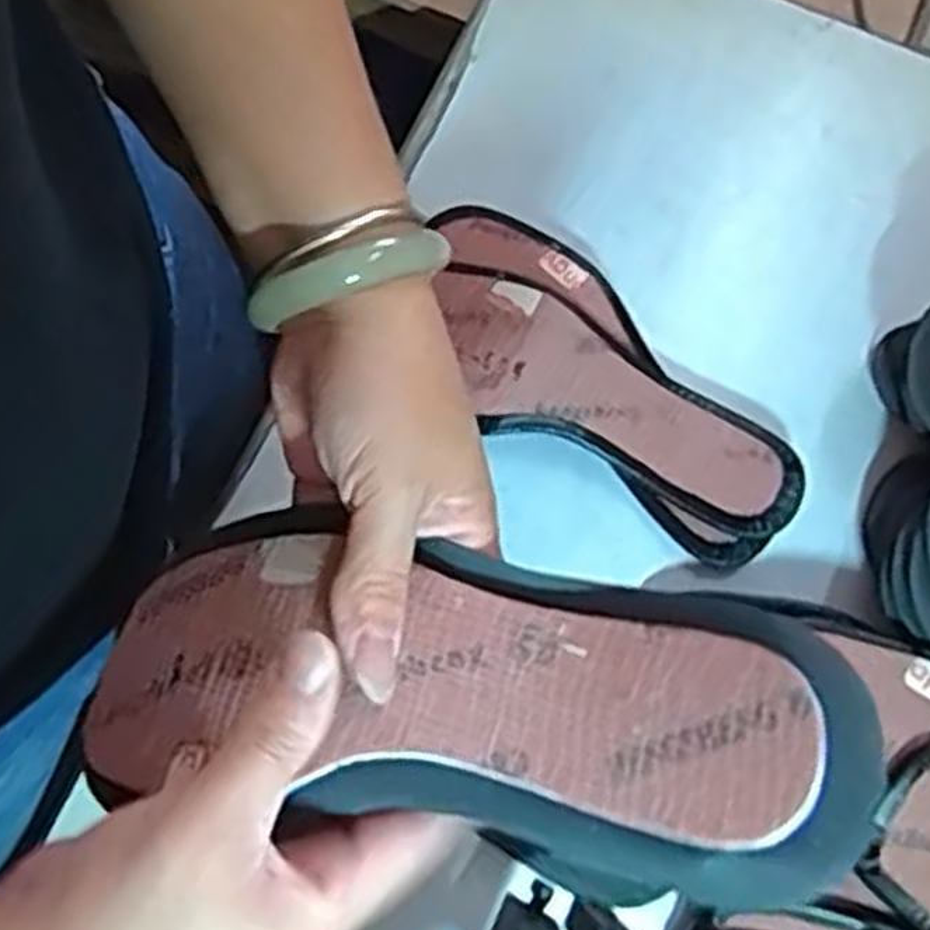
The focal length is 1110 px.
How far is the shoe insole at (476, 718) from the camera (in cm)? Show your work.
Edge pixels: (118, 634), (886, 787)
Real span ~ 22.9 cm
Span in the image = sqrt((886 - 118)**2 + (787 - 634)**2) = 783 px
Depth = focal length * real span / span in the image = 1110 * 22.9 / 783 = 32.5 cm
